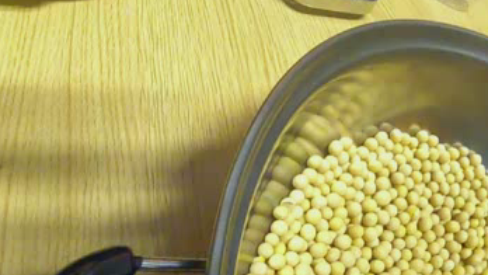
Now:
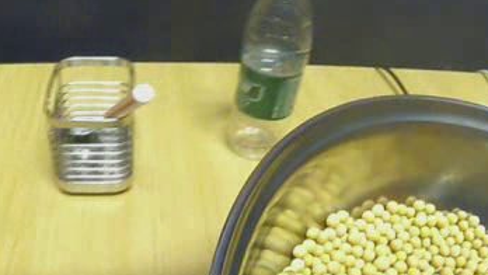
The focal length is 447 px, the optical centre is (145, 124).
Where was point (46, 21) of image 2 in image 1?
out of view
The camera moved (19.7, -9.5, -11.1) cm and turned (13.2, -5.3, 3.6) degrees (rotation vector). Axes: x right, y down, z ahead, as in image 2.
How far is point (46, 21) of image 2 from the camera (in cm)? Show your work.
In image 1: out of view, so can't triangulate
Estimated depth ≈ 60.2 cm
